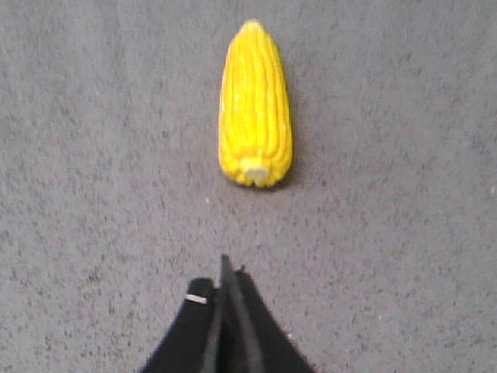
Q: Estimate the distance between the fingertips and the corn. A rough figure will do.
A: 11 in.
